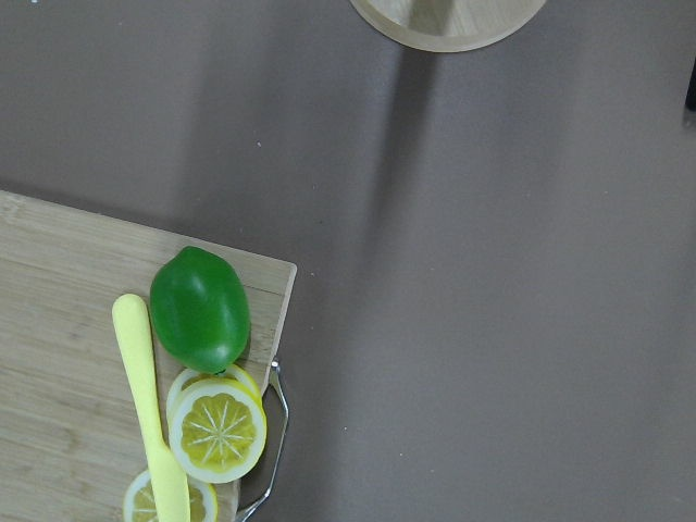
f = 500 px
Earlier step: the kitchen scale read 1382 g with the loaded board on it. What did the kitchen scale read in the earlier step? 1382 g
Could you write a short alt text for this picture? A green lime-like fruit, lemon slices and a yellow utensil sit on a wooden board on a dark surface.
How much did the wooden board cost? I can't tell the board's price from the photo.
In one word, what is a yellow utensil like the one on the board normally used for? Spreading
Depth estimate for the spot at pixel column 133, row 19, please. 0.330 m
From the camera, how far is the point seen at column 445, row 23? 0.310 m
